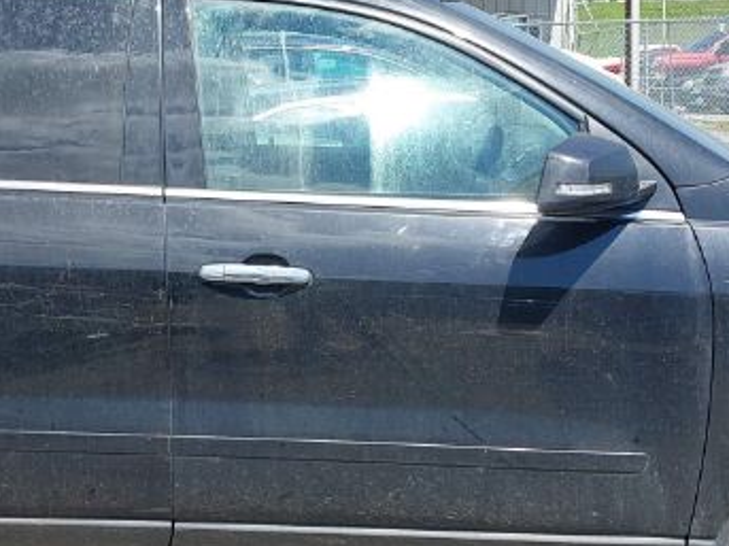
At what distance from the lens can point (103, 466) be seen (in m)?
3.16

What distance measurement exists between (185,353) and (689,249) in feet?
3.78

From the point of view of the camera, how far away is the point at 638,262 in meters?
3.17

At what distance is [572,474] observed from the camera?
10.5 ft

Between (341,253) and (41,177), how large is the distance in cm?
72

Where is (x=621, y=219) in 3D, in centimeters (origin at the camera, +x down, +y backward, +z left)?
(-12, -319, -57)

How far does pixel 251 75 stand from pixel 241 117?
0.37 ft

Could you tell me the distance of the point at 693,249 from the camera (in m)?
3.20

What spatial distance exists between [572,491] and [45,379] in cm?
122

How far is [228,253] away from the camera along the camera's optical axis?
3.10 metres

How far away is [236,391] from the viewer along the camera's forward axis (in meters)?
3.12

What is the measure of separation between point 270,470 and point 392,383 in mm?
341

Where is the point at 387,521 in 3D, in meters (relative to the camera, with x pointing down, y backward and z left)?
(0.57, -3.20, -0.05)

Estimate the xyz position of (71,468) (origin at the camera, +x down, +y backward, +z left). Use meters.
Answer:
(0.45, -3.16, 0.68)

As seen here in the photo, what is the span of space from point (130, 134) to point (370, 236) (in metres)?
0.61

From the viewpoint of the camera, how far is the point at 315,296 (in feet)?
10.2

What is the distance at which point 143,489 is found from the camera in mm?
3171

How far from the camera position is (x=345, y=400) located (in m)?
3.13
